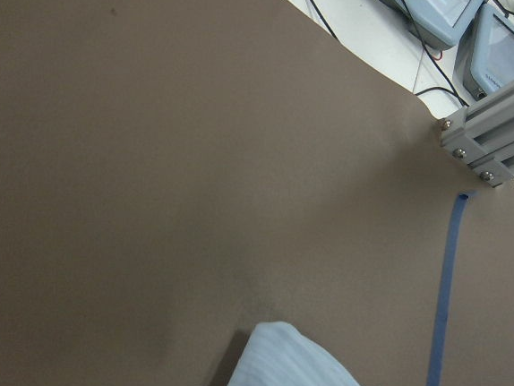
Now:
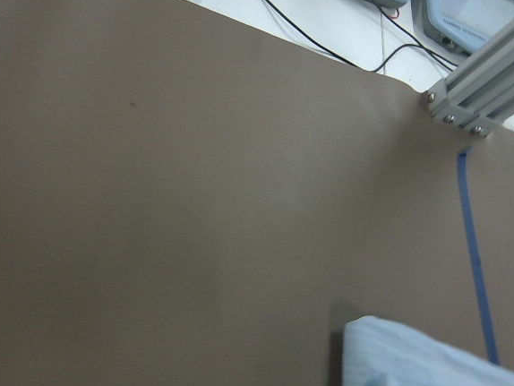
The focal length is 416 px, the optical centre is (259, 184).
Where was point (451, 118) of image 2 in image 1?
[462, 153]
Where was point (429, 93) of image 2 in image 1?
[445, 120]
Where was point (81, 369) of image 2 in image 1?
out of view
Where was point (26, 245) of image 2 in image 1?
out of view
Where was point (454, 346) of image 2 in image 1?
out of view
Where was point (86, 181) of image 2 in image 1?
out of view
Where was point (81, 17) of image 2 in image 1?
out of view
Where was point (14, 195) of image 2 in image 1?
out of view
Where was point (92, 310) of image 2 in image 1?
out of view
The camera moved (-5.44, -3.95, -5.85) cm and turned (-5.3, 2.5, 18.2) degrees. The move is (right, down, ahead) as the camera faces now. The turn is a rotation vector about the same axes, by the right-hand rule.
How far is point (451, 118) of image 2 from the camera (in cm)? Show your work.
In image 1: (462, 153)
Lens distortion: small
With the camera's turn undone = (462, 153) rotated by (5.3, -2.5, -18.2) degrees = (418, 56)
Shift in y = 56 - 118 = -62 px
Pixels from centre = 56 - 184 = -128 px
Depth = (focal length * move down - pixels from centre * move ahead) / shift = (416 * (-3.95) - (-128) * (-5.85)) / (-62) = (-1643.2 - 748.8) / (-62) = -2392 / (-62) = 38.6 cm
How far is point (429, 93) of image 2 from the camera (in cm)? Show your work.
In image 1: (445, 120)
Lens distortion: small
With the camera's turn undone = (445, 120) rotated by (5.3, -2.5, -18.2) degrees = (393, 29)
Shift in y = 29 - 93 = -64 px
Pixels from centre = 29 - 184 = -155 px
Depth = (focal length * move down - pixels from centre * move ahead) / shift = (416 * (-3.95) - (-155) * (-5.85)) / (-64) = (-1643.2 - 906.75) / (-64) = -2549.95 / (-64) = 39.8 cm
